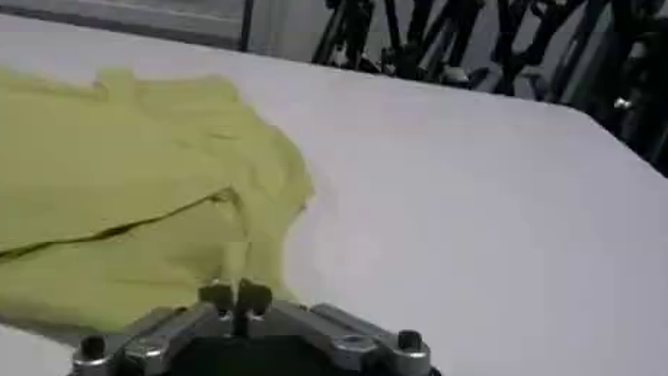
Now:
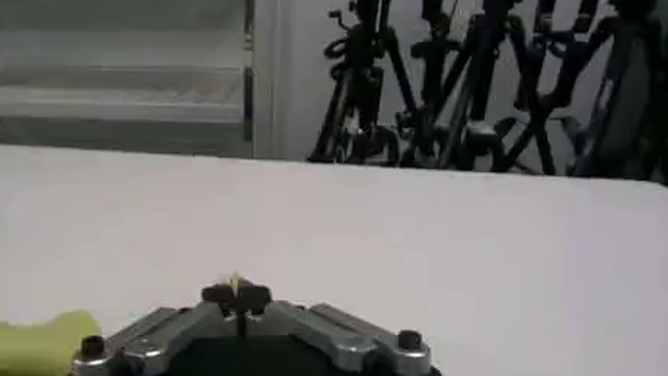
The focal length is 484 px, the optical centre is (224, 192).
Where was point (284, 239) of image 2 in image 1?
[267, 107]
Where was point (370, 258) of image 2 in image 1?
[333, 126]
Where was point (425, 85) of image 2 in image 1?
[412, 25]
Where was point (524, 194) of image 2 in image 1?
[467, 104]
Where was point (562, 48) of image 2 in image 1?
[542, 9]
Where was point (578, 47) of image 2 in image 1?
[556, 9]
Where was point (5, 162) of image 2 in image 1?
[28, 31]
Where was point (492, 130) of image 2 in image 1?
[467, 78]
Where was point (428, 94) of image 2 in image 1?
[413, 34]
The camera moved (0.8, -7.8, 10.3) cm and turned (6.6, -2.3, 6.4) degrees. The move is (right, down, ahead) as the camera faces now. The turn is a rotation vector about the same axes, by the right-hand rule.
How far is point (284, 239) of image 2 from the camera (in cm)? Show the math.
Match in image 1: (267, 107)
Lens distortion: small
Without the rotation = (267, 107) rotated by (-6.6, 2.3, -6.4) degrees = (279, 158)
Shift in y = 158 - 239 = -81 px
Pixels from centre = 158 - 192 = -34 px
Depth = (focal length · move down - pixels from centre · move ahead) / shift = (484 · (-7.8) - (-34) · 10.3) / (-81) = (-3775.2 - (-350.2)) / (-81) = -3425 / (-81) = 42.3 cm
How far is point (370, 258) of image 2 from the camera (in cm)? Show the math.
Match in image 1: (333, 126)
Lens distortion: small
Without the rotation = (333, 126) rotated by (-6.6, 2.3, -6.4) degrees = (347, 169)
Shift in y = 169 - 258 = -89 px
Pixels from centre = 169 - 192 = -23 px
Depth = (focal length · move down - pixels from centre · move ahead) / shift = (484 · (-7.8) - (-23) · 10.3) / (-89) = (-3775.2 - (-236.9)) / (-89) = -3538.3 / (-89) = 39.8 cm
